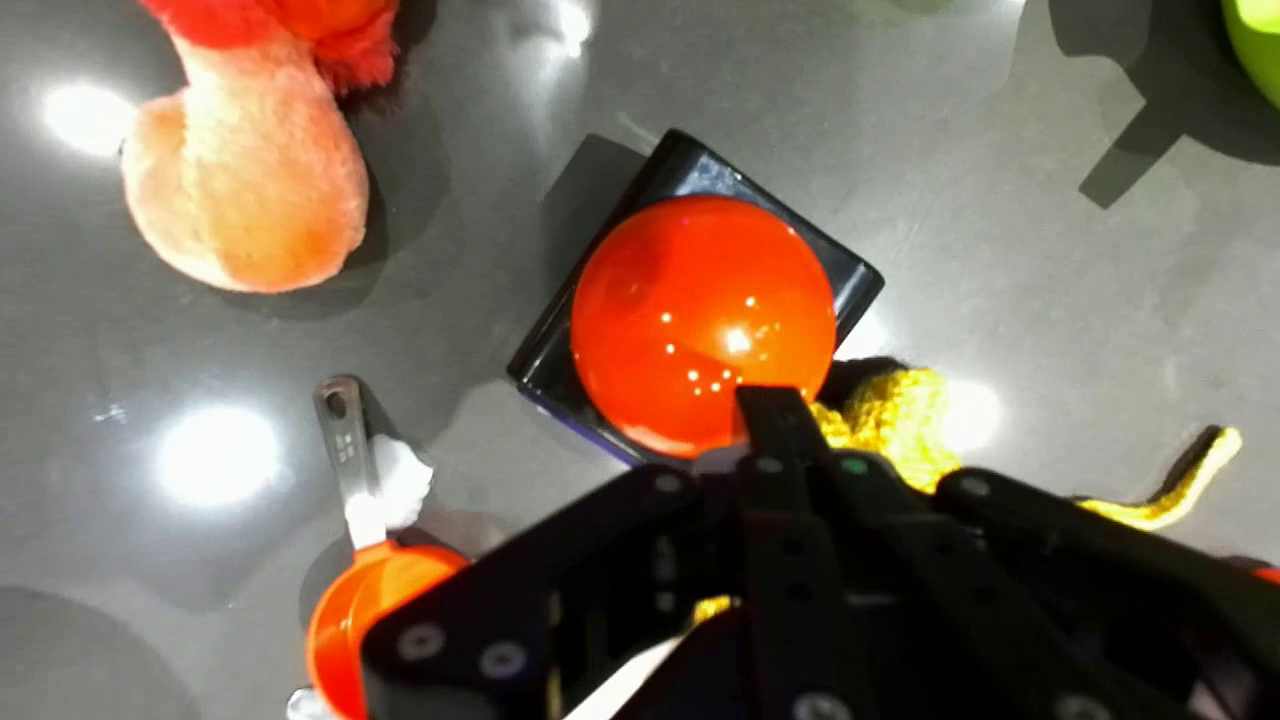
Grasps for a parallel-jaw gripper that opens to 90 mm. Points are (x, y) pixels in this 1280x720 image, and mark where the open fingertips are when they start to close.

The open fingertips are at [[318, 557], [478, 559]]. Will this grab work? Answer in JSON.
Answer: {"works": true}

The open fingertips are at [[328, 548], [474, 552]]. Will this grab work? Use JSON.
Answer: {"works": true}

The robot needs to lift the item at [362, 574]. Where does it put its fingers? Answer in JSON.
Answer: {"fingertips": [[313, 515], [442, 504]]}

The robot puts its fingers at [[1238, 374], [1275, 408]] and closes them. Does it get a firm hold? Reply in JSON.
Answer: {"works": false, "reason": "misses"}

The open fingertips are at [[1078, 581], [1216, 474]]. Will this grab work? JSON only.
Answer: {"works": false, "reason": "slips"}

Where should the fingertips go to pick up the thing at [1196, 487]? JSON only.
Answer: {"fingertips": [[1164, 453], [1203, 504]]}

